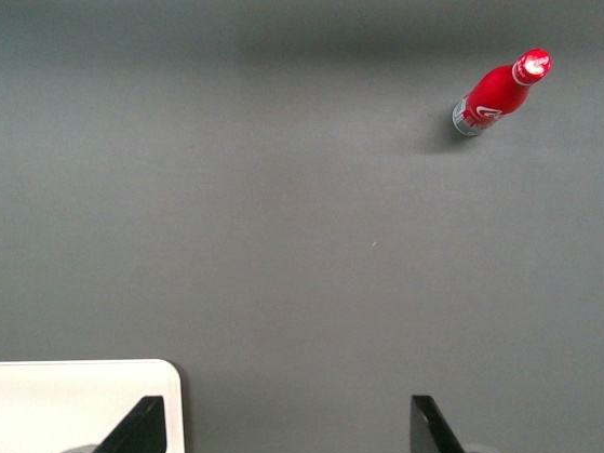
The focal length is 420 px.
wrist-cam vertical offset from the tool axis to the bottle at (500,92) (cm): up by 19.4
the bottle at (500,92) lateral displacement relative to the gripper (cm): right by 21.2
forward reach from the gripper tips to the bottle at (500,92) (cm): 31.4
